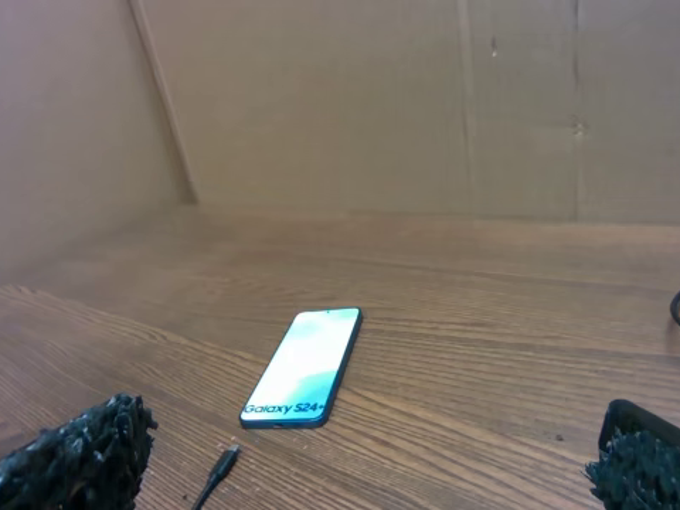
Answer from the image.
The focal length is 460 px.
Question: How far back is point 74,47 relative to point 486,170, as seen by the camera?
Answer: 30.8 cm

